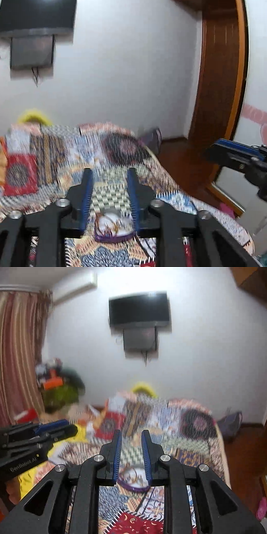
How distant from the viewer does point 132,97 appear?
178.2 cm

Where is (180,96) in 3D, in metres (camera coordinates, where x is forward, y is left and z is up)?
(2.135, -0.667, 0.512)

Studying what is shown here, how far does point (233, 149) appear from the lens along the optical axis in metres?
0.12

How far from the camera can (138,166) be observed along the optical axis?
0.80 metres

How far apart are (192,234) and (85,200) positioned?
0.07 m

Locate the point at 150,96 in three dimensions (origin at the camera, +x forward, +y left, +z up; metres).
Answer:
(1.891, -0.208, 0.442)

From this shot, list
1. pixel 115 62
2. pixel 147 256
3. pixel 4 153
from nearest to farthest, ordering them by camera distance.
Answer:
1. pixel 147 256
2. pixel 4 153
3. pixel 115 62

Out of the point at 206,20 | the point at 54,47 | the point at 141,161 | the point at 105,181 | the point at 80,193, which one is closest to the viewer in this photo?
the point at 80,193

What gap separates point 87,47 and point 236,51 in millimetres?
1711

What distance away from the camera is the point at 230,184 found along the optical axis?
1.15 m

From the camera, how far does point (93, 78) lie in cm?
147.2

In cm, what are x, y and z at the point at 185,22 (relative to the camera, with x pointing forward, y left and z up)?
(172.5, -77.7, 150.6)

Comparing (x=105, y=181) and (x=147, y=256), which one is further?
(x=105, y=181)

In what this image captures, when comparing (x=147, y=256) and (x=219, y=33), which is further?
(x=219, y=33)

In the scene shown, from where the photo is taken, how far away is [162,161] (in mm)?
1849

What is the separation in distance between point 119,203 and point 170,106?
1.87 m

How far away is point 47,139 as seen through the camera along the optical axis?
0.72 meters

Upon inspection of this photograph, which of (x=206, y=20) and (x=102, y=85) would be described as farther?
(x=206, y=20)

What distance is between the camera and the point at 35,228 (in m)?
0.06

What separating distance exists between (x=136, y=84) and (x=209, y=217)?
69.52 inches

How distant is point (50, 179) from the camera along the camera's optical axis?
1.913ft

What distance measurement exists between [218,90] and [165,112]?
802 mm

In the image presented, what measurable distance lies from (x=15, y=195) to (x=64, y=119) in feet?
3.65
